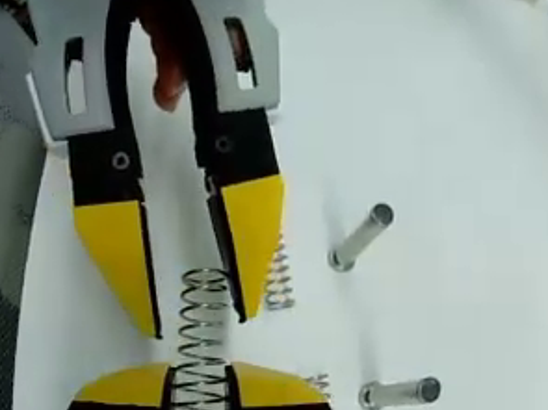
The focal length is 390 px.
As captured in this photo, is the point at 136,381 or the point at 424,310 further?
the point at 424,310

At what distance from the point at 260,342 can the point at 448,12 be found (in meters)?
0.461

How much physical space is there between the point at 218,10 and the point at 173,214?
0.135 meters

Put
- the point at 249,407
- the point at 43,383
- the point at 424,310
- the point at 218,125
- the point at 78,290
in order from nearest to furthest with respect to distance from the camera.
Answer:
1. the point at 249,407
2. the point at 218,125
3. the point at 43,383
4. the point at 78,290
5. the point at 424,310

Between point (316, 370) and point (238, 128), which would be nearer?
point (238, 128)

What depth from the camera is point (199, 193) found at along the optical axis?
0.773 ft

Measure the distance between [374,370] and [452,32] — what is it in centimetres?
38.9

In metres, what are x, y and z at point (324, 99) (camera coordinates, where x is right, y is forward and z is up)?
(0.041, 0.296, 0.081)

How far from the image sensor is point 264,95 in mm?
124

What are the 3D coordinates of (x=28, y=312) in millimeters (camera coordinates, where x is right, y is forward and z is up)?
(-131, 180, -61)

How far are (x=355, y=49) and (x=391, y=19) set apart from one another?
0.091 metres

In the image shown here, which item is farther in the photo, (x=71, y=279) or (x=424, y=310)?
(x=424, y=310)

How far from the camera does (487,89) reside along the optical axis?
1.180ft

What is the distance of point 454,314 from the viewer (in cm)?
22.8

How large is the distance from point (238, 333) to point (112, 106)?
135mm

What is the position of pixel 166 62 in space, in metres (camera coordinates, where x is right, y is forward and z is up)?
(-0.042, 0.149, 0.059)

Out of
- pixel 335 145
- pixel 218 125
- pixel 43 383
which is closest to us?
pixel 218 125

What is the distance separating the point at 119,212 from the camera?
111 mm

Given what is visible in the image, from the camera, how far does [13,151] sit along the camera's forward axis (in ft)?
0.738

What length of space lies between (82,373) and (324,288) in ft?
0.456

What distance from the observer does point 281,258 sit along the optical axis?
22.2cm

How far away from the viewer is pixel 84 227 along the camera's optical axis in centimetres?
10.9

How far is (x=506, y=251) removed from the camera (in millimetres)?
262
